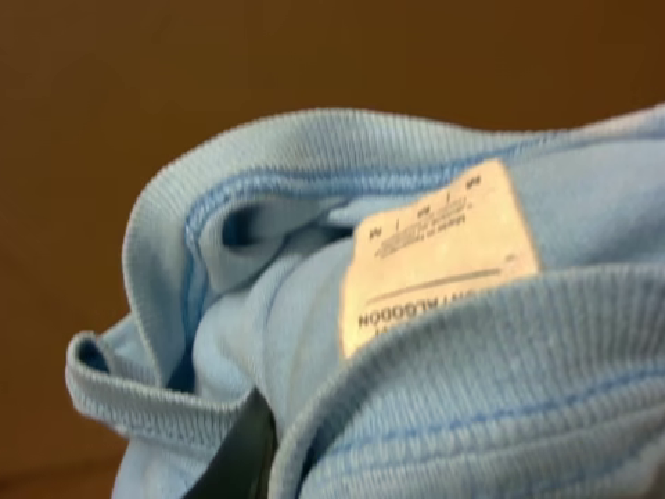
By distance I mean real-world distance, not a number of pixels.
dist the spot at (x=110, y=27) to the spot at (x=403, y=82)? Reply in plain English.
The spot at (x=110, y=27) and the spot at (x=403, y=82) are 15.0 centimetres apart.

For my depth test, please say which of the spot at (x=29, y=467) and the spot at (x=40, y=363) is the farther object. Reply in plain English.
When the spot at (x=29, y=467) and the spot at (x=40, y=363) are compared by camera distance, the farther is the spot at (x=29, y=467).

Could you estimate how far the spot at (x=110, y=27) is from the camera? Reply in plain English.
The depth of the spot at (x=110, y=27) is 19.9 centimetres.

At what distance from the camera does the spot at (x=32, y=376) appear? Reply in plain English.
The spot at (x=32, y=376) appears at a camera distance of 39.3 centimetres.

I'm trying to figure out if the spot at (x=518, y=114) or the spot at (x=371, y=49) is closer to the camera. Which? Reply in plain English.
Of the spot at (x=518, y=114) and the spot at (x=371, y=49), the camera is closer to the spot at (x=371, y=49).

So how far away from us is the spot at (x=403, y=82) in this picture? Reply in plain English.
The spot at (x=403, y=82) is at a depth of 24.9 centimetres.

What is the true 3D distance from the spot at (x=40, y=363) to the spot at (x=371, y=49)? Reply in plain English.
The distance separating the spot at (x=40, y=363) and the spot at (x=371, y=49) is roughly 37.4 centimetres.

